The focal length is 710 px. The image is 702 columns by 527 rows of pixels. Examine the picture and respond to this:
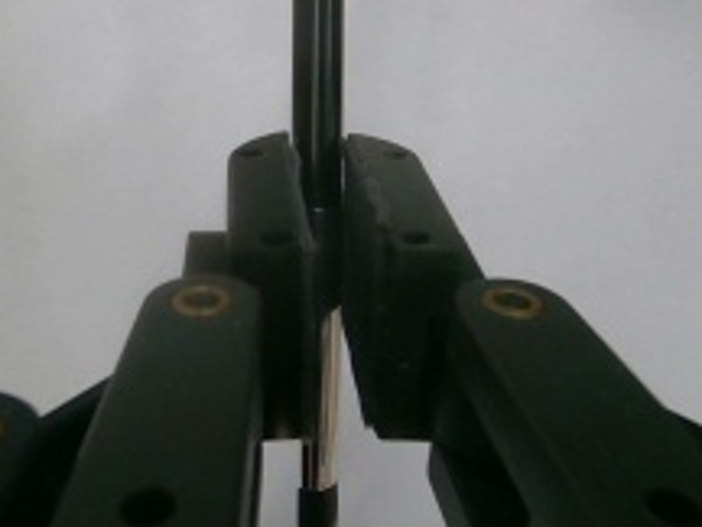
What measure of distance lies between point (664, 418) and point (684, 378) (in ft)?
0.476

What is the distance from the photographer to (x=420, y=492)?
173mm

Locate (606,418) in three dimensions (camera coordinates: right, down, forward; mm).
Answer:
(22, 14, 65)

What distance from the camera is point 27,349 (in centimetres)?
16.0

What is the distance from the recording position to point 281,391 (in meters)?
0.087

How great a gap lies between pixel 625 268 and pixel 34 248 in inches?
6.15

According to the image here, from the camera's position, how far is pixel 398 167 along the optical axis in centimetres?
10.2

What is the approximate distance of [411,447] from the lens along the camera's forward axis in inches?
6.89

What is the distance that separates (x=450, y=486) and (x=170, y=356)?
0.121 feet

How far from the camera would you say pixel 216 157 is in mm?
183

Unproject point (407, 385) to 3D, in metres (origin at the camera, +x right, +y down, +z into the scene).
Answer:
(0.007, 0.015, 0.088)

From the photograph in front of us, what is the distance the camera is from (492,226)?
0.195m

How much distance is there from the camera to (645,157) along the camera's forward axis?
0.695 feet

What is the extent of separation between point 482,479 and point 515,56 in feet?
0.520

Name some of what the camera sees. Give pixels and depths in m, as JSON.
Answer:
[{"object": "pen", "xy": [316, 21], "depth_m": 0.097}]

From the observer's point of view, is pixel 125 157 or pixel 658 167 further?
pixel 658 167

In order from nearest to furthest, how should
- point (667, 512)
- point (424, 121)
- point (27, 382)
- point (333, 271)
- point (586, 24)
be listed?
1. point (667, 512)
2. point (333, 271)
3. point (27, 382)
4. point (424, 121)
5. point (586, 24)
